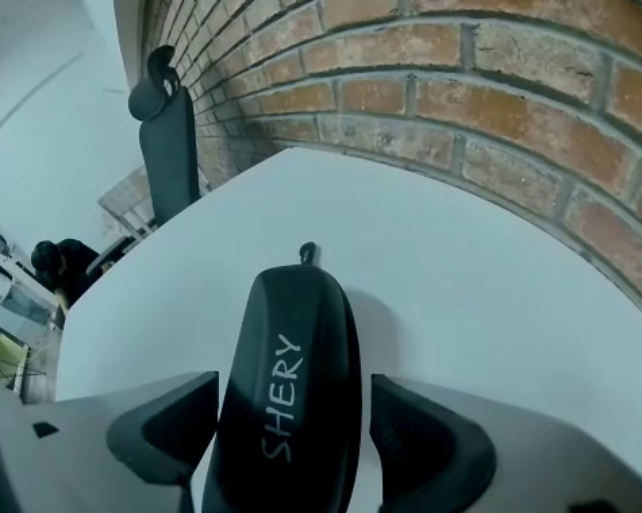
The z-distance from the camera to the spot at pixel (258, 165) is 39.6 centimeters.
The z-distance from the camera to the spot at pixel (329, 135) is 34.2 centimeters.
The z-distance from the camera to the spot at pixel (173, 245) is 26.2 centimeters.
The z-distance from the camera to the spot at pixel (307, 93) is 30.9 centimeters.
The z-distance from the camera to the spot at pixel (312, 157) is 36.4 centimeters.
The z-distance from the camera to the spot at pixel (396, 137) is 25.6 centimeters.
